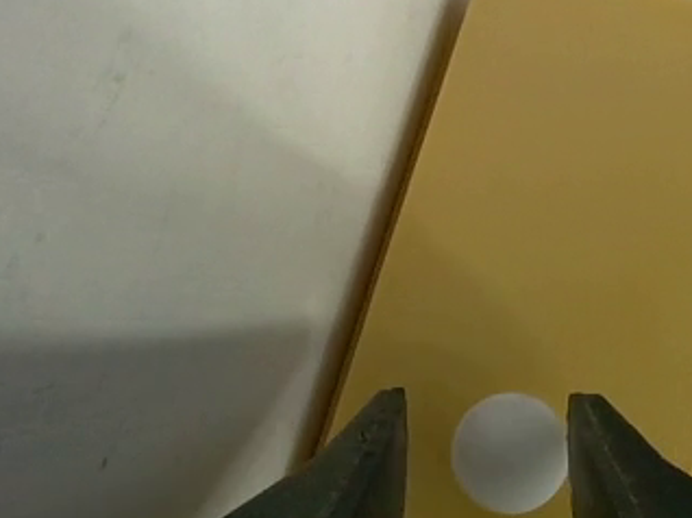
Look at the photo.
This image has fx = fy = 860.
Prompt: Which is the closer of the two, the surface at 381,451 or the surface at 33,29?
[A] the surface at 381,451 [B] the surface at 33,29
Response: [B] the surface at 33,29

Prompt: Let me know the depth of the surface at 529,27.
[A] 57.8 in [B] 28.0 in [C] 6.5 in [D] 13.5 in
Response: [C] 6.5 in

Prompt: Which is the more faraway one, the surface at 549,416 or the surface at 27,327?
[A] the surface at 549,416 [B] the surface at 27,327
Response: [A] the surface at 549,416

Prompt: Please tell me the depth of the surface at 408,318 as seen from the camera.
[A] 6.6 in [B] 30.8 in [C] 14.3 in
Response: [A] 6.6 in

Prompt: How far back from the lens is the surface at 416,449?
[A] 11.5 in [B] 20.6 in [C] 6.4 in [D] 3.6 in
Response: [C] 6.4 in

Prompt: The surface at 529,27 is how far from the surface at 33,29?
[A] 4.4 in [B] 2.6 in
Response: [A] 4.4 in

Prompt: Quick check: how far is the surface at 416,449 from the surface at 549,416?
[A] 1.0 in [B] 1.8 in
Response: [A] 1.0 in

